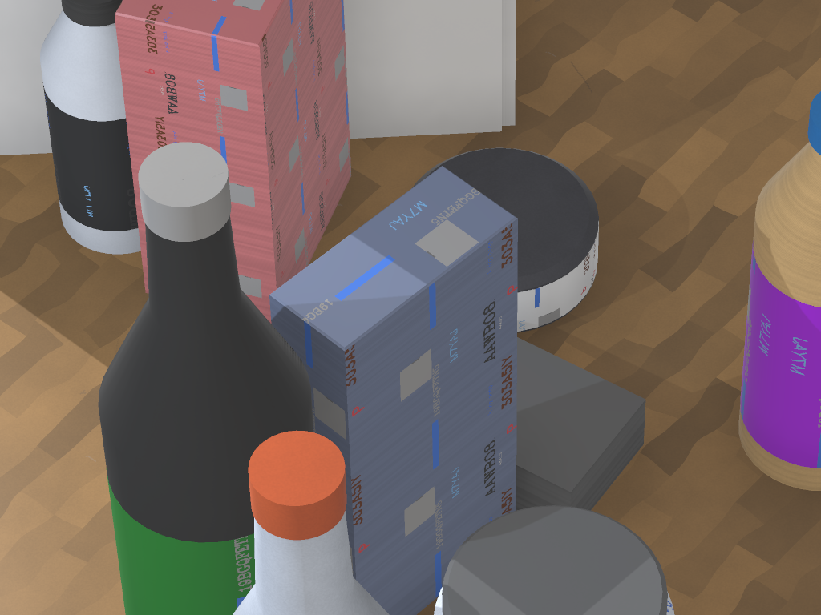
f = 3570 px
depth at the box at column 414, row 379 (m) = 1.3
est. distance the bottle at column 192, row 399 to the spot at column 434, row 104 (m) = 0.4
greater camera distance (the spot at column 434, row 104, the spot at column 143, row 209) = spot at column 434, row 104
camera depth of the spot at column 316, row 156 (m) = 1.5
